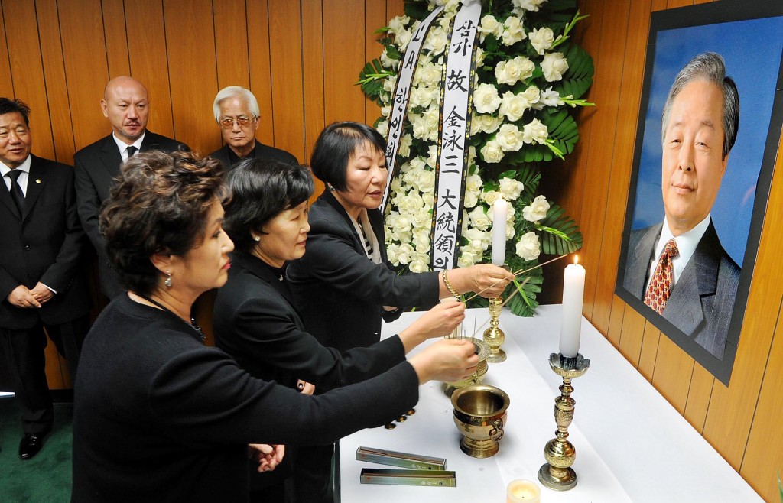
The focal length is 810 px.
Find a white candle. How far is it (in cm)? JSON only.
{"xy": [572, 309], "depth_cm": 154.4}
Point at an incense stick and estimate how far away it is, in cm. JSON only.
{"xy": [514, 275], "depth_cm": 196.7}
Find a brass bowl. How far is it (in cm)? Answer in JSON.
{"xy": [480, 418], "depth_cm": 168.3}
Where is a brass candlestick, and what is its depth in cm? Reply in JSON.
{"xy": [563, 418], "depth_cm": 161.5}
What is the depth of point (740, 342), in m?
1.664
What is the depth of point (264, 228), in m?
1.682
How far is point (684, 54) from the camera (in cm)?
182.4
